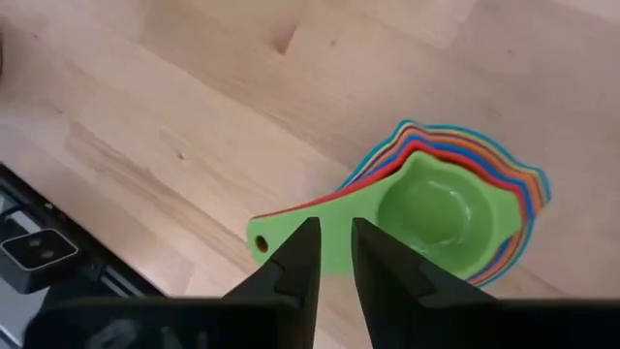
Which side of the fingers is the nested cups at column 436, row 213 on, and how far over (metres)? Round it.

right: 0.05 metres

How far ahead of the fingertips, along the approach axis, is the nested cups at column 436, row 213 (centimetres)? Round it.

3 centimetres

